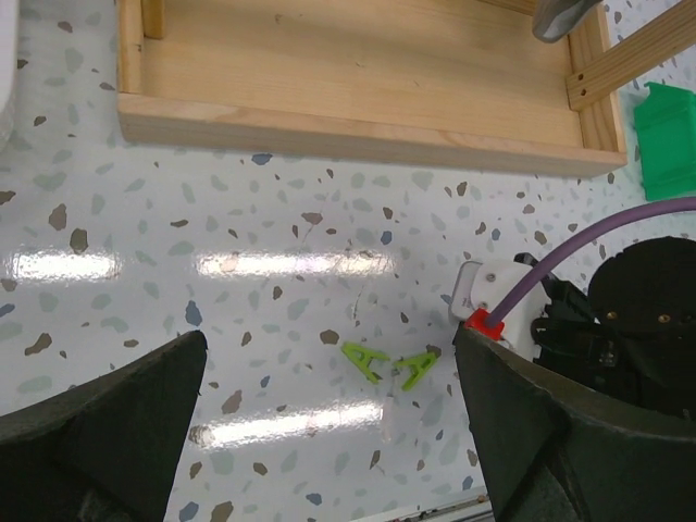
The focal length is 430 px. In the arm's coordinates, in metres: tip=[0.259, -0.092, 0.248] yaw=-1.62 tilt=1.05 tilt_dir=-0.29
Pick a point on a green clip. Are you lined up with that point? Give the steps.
Green clip: pixel (361, 356)
Going straight down, the gripper lands at: (237, 332)
Offset right in the picture ≈ 0.118 m
Offset up in the picture ≈ -0.022 m
Picture right, in the arm's axes = (cos(yaw), sin(yaw)) = (cos(-1.62), sin(-1.62)) = (-0.049, -0.999)
Picture up, in the arm's axes = (-sin(yaw), cos(yaw)) = (0.999, -0.049)
Move = offset right × picture right + offset up × picture up = 0.118 × (-0.049, -0.999) + (-0.022) × (0.999, -0.049) = (-0.028, -0.117) m
Goal = tip + move = (0.259, -0.092) + (-0.028, -0.117) = (0.231, -0.209) m
Distance to move = √((-0.028)² + (-0.117)²) = 0.120 m
Lined up (within 0.02 m)? 0.120 ≥ 0.02, so no
